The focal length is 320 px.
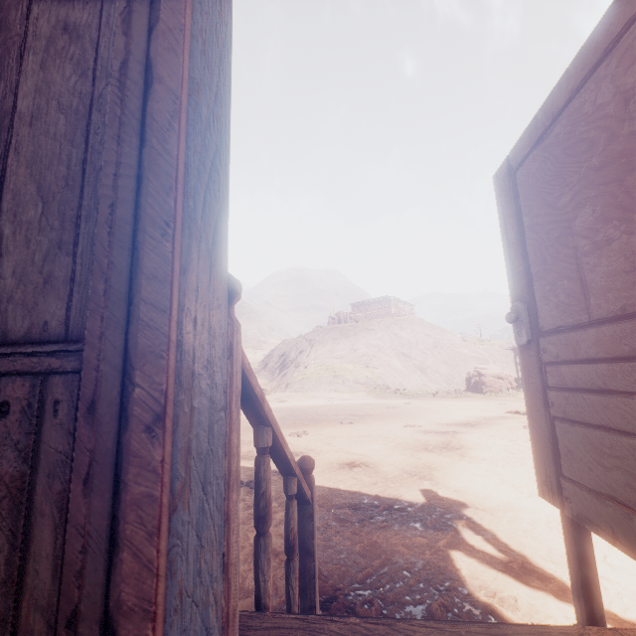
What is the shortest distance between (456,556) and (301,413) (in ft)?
39.8

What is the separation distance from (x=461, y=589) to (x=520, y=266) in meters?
2.57

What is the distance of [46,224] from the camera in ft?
2.21

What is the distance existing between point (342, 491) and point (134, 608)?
4890 millimetres

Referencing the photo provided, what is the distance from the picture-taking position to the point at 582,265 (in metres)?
1.50

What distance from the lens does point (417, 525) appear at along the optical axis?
145 inches

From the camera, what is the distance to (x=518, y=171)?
201 cm

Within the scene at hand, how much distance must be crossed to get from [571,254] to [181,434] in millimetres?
1870

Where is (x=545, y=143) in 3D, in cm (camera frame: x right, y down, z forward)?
(123, -95, 173)

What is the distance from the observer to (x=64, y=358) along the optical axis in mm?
570

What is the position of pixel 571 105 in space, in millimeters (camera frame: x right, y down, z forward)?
(1206, -1008, 1511)

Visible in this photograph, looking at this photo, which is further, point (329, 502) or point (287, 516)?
point (329, 502)

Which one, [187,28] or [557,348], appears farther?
[557,348]

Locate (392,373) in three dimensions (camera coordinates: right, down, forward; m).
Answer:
(6.76, 5.03, 29.02)

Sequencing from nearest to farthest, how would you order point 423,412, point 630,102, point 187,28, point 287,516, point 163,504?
point 163,504, point 187,28, point 630,102, point 287,516, point 423,412

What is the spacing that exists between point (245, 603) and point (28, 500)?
107 inches

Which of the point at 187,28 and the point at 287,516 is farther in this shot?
the point at 287,516

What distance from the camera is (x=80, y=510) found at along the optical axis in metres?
0.47

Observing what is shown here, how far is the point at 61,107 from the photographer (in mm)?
724

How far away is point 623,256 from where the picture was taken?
1270 mm

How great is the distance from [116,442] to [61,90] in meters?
0.81

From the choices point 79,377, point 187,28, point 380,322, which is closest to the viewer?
point 79,377

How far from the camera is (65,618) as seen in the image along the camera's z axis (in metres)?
0.45
